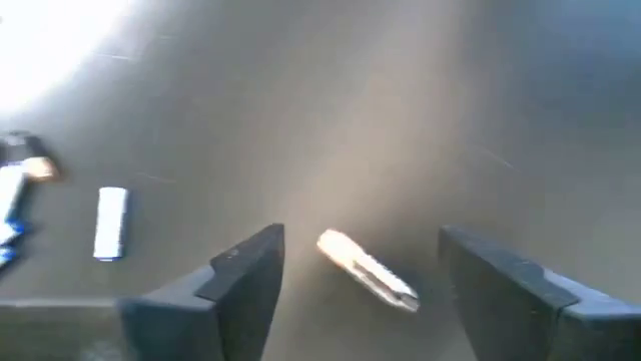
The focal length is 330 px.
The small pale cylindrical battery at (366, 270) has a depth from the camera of 7in.
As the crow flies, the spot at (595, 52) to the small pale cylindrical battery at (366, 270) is 7in.
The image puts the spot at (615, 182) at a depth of 6in.
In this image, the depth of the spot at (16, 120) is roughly 9in.
